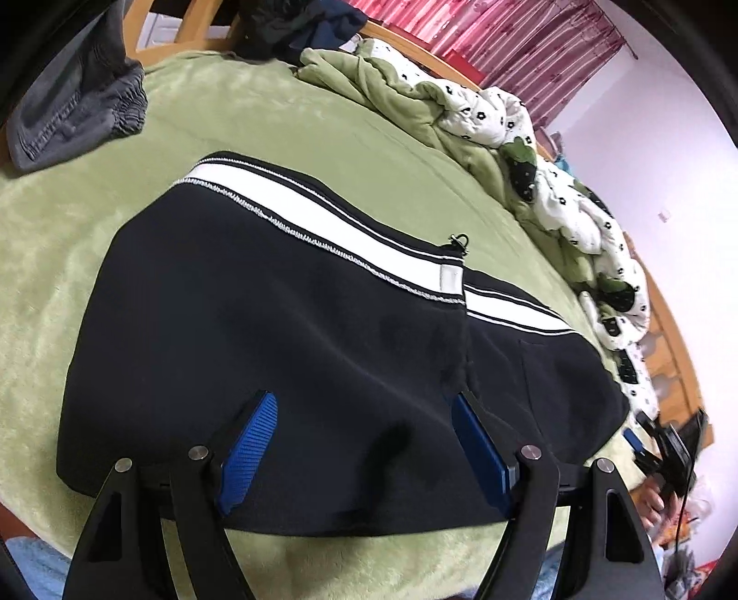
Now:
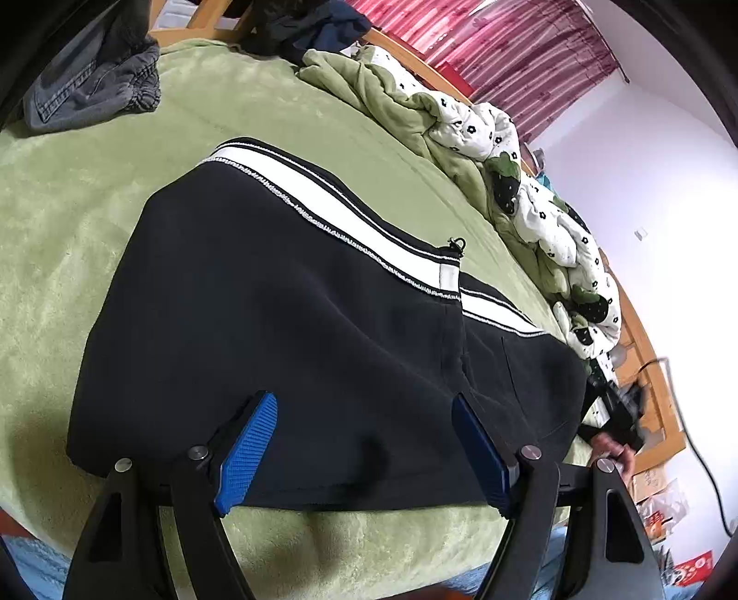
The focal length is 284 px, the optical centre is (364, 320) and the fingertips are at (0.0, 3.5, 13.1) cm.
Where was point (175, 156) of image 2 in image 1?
[158, 178]
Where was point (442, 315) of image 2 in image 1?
[441, 321]
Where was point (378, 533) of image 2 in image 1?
[359, 556]
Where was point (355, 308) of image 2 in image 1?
[342, 321]
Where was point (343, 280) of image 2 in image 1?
[327, 292]
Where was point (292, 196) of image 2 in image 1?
[266, 208]
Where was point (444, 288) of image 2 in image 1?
[445, 291]
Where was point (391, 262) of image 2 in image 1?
[382, 268]
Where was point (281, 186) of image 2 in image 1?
[253, 199]
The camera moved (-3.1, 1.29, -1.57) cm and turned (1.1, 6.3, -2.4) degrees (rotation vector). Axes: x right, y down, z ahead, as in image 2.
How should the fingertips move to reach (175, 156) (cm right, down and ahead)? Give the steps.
Same point in image 1: (158, 178)
Lens distortion: too large to triangulate
Depth by eye ≈ 18.0 cm
Right of the camera ≈ -17.0 cm
Down from the camera ≈ -14.6 cm
From the fingertips = (right, down, depth) - fingertips = (-17.0, -14.6, 18.0) - (0.0, 3.5, 13.1) = (-17.0, -18.1, 4.9) cm
Between the fingers? no
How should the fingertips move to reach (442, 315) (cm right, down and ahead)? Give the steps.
Same point in image 1: (441, 321)
Lens distortion: small
With the camera's turn undone = (441, 321) rotated by (-1.1, -6.3, 2.4) degrees = (408, 329)
Parallax in x = 408 - 442 = -34 px
Pixels from centre = 408 - 364 = 44 px
Depth = (focal length * move right - pixels from centre * move ahead) / parallax = (284 * (-3.1) - 44 * (-1.57)) / (-34) = (-880.4 - (-69.08)) / (-34) = -811.32 / (-34) = 23.9 cm
Right of the camera = (x - centre x) * depth / focal length = (442 - 364) * 23.9 / 284 = 6.6 cm
Down from the camera = (y - centre y) * depth / focal length = (315 - 320) * 23.9 / 284 = -0.4 cm
From the fingertips = (right, down, depth) - fingertips = (6.6, -0.4, 23.9) - (0.0, 3.5, 13.1) = (6.6, -3.9, 10.8) cm
Between the fingers? no
